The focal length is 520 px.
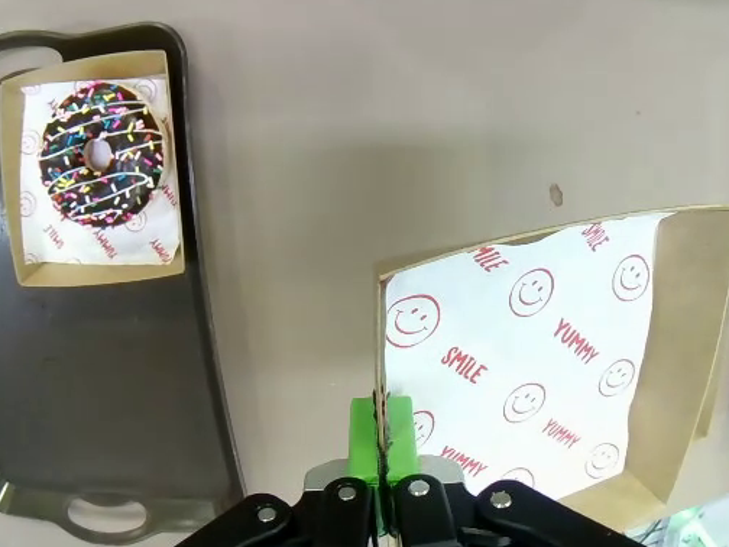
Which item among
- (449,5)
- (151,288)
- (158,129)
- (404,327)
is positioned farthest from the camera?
(151,288)

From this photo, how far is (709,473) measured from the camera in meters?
0.451

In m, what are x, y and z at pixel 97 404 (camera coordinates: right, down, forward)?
(-0.218, 0.106, 0.379)

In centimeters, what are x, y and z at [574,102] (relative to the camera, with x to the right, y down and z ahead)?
(15.3, -12.6, 34.8)

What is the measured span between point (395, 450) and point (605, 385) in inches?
4.23

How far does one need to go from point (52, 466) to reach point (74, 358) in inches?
4.77

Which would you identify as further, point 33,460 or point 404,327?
point 33,460

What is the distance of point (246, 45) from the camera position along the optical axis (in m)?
0.325

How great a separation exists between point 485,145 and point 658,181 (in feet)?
0.496

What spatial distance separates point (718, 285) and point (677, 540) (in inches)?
29.19

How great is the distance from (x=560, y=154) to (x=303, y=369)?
0.815 feet

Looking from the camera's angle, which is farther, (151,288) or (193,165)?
(151,288)

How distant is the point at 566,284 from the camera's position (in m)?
0.163

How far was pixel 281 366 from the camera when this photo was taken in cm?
38.3

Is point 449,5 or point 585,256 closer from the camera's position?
point 585,256

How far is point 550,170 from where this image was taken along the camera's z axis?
14.16 inches

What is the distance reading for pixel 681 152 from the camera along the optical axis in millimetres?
362

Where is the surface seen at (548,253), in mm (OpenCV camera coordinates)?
(57, -6, 156)

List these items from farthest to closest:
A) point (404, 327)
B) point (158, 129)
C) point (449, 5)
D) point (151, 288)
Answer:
1. point (151, 288)
2. point (449, 5)
3. point (158, 129)
4. point (404, 327)

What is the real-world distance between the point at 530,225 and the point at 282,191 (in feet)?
0.588

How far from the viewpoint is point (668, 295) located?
0.560 feet

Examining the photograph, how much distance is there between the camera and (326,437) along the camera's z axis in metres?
0.401

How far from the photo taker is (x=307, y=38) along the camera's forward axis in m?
0.326
